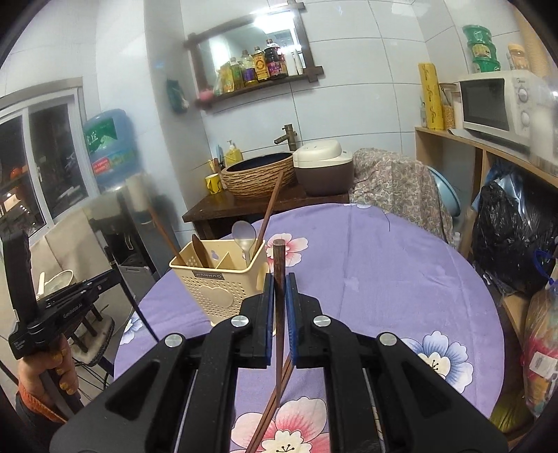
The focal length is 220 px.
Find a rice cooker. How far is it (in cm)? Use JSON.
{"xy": [324, 170], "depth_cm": 73.2}
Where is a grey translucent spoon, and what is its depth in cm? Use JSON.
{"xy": [243, 230], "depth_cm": 29.3}
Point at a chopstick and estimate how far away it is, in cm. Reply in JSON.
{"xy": [274, 403], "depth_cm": 21.2}
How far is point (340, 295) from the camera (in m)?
0.363
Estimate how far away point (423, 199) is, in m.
0.715
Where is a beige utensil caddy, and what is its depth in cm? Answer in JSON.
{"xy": [219, 290], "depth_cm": 28.1}
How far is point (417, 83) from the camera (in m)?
0.828
